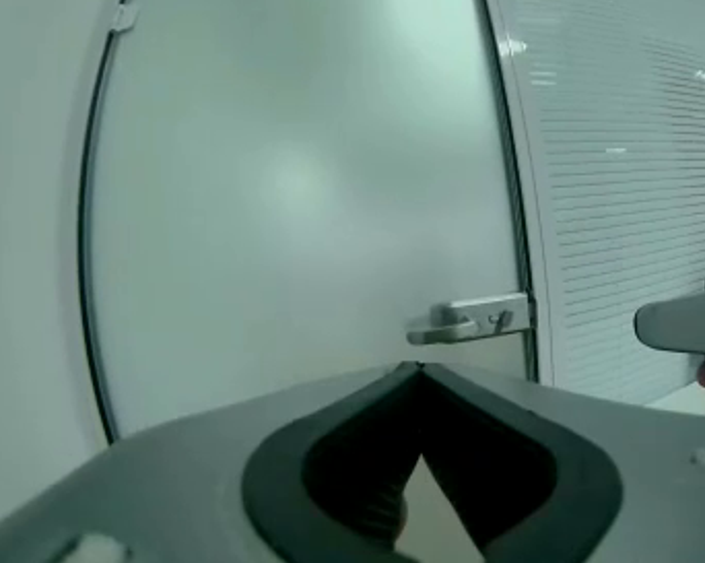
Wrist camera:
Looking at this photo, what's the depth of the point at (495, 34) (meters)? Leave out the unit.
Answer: 0.433
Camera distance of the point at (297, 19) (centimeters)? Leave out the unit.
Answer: 48.7
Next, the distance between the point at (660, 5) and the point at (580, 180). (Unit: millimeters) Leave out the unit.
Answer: 676
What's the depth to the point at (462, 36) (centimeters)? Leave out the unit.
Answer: 46.0
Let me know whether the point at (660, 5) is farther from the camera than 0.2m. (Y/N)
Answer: Y.
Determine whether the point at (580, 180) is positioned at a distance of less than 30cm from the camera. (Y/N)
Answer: N.
